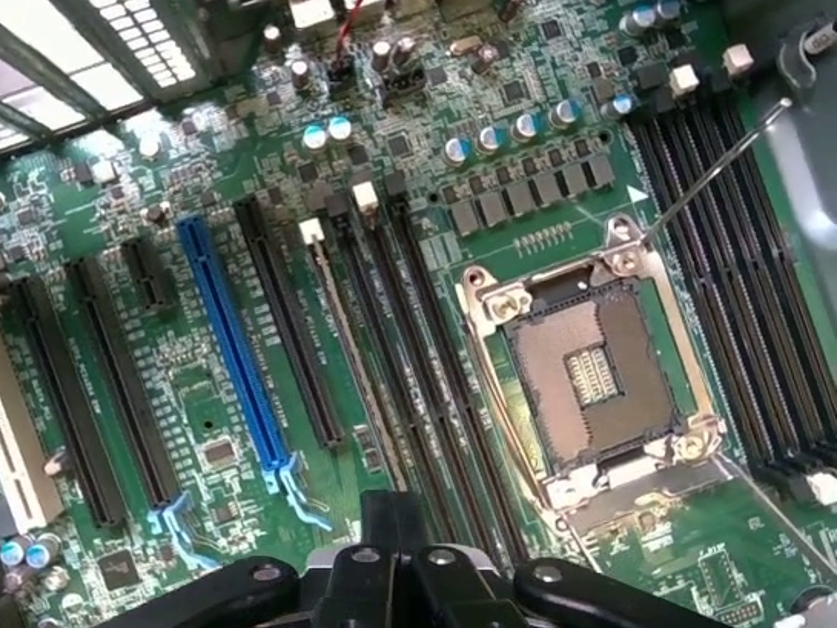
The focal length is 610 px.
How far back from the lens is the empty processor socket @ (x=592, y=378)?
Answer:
~21.8 cm
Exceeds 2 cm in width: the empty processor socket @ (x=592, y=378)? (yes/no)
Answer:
Yes
